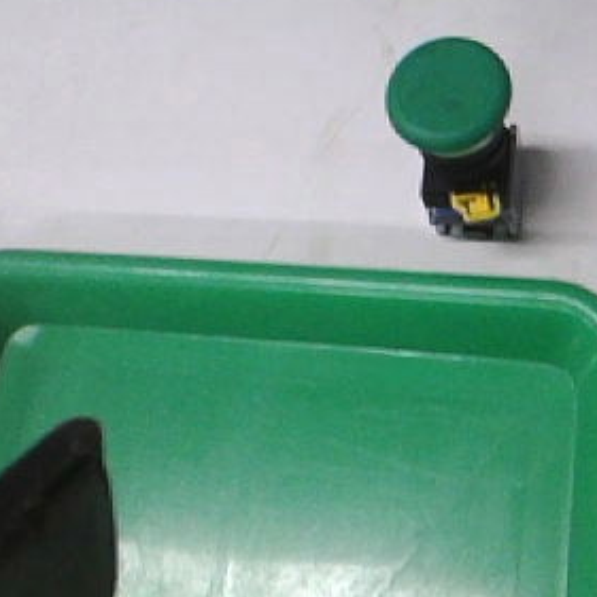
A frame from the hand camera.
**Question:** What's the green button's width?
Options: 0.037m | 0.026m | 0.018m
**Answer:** 0.037m

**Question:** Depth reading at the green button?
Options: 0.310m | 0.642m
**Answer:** 0.310m

